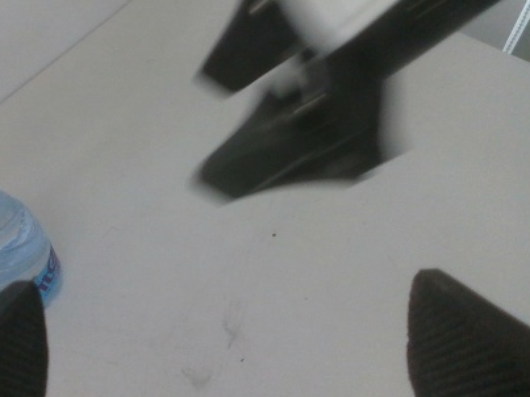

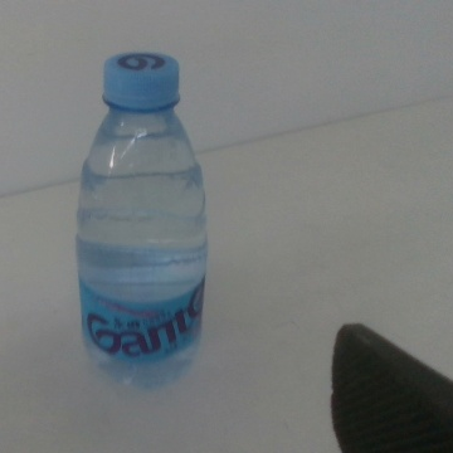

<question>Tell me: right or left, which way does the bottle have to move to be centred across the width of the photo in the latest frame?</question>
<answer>Right</answer>
